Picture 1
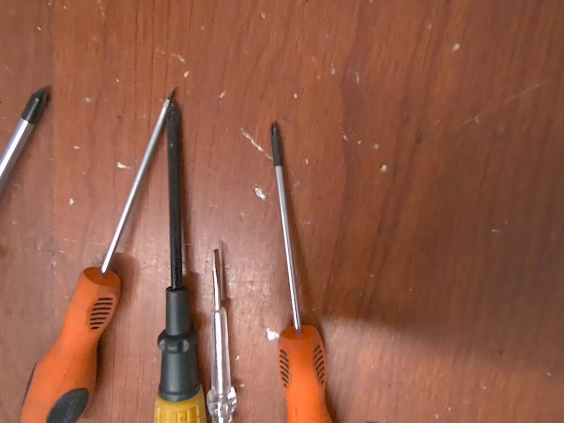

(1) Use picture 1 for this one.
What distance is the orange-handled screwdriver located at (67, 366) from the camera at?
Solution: 14.3 cm or so.
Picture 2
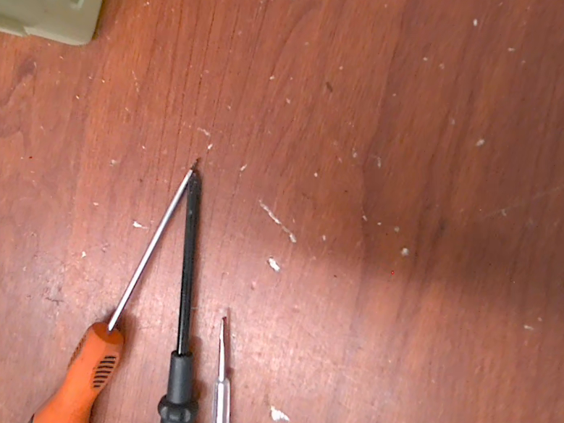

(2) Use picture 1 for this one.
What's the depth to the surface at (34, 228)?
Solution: Roughly 15.7 cm.
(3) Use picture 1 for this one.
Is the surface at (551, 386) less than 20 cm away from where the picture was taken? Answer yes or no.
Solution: Yes
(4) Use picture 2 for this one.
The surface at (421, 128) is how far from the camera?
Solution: I'd estimate 17.6 cm.
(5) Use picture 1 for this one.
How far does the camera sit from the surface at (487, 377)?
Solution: Roughly 13.6 cm from the viewpoint.
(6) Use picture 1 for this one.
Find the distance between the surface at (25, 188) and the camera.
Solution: It's about 15.4 cm away.
